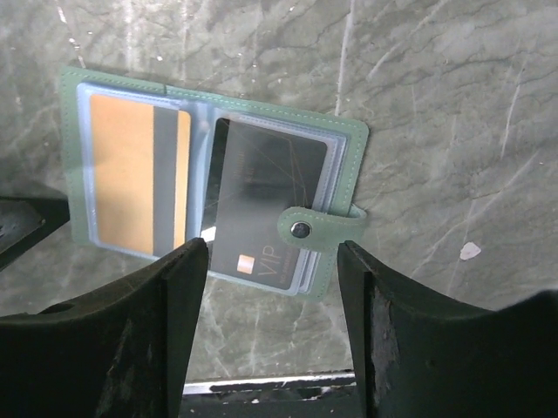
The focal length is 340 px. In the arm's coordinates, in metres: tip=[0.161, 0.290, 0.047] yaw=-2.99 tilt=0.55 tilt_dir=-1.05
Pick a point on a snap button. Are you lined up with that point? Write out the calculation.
Snap button: at (301, 230)
Spot straight below the gripper: (295, 212)
Gap right in the image ≈ 0.003 m
Gap up in the image ≈ -0.011 m
Image right, in the arm's axes = (cos(yaw), sin(yaw)) = (cos(-2.99), sin(-2.99)) = (-0.989, -0.151)
Image up, in the arm's axes = (-sin(yaw), cos(yaw)) = (0.151, -0.989)
Move = gap right · image right + gap up · image up = 0.003 · (-0.989, -0.151) + (-0.011) · (0.151, -0.989) = (-0.005, 0.010) m
Goal = tip + move = (0.161, 0.290) + (-0.005, 0.010) = (0.156, 0.300) m
Length of the move = √((-0.005)² + 0.010²) = 0.011 m
Lined up (within 0.02 m)? 0.011 < 0.02, so yes
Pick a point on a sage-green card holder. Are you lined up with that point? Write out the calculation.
Sage-green card holder: at (169, 165)
Spot straight below the gripper: (295, 212)
Gap right in the image ≈ -0.070 m
Gap up in the image ≈ 0.022 m
Image right, in the arm's axes = (cos(yaw), sin(yaw)) = (cos(-2.99), sin(-2.99)) = (-0.989, -0.151)
Image up, in the arm's axes = (-sin(yaw), cos(yaw)) = (0.151, -0.989)
Move = gap right · image right + gap up · image up = -0.070 · (-0.989, -0.151) + 0.022 · (0.151, -0.989) = (0.073, -0.011) m
Goal = tip + move = (0.161, 0.290) + (0.073, -0.011) = (0.234, 0.279) m
Length of the move = √(0.073² + (-0.011)²) = 0.074 m
Lined up (within 0.02 m)? 0.074 ≥ 0.02, so no
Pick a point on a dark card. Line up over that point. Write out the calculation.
Dark card: at (264, 170)
Spot straight below the gripper: (295, 212)
Gap right in the image ≈ -0.016 m
Gap up in the image ≈ 0.022 m
Image right, in the arm's axes = (cos(yaw), sin(yaw)) = (cos(-2.99), sin(-2.99)) = (-0.989, -0.151)
Image up, in the arm's axes = (-sin(yaw), cos(yaw)) = (0.151, -0.989)
Move = gap right · image right + gap up · image up = -0.016 · (-0.989, -0.151) + 0.022 · (0.151, -0.989) = (0.019, -0.019) m
Goal = tip + move = (0.161, 0.290) + (0.019, -0.019) = (0.180, 0.271) m
Length of the move = √(0.019² + (-0.019)²) = 0.027 m
Lined up to begin with (within 0.02 m)? 0.027 ≥ 0.02, so no
